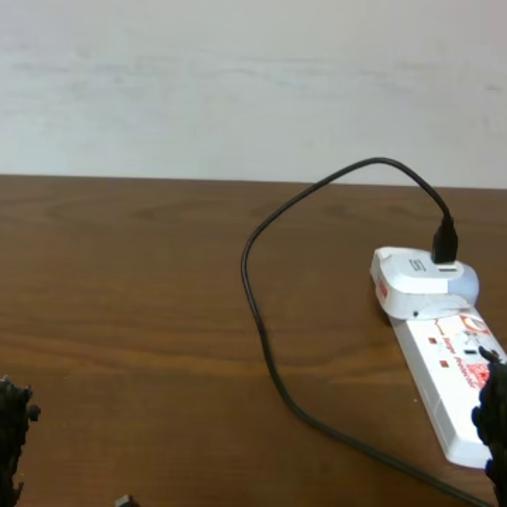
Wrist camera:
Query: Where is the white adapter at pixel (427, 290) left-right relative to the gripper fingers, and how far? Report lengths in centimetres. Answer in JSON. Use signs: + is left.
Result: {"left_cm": -13.5}
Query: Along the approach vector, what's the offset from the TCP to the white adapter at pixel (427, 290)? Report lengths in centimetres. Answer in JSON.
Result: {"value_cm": 21.8}
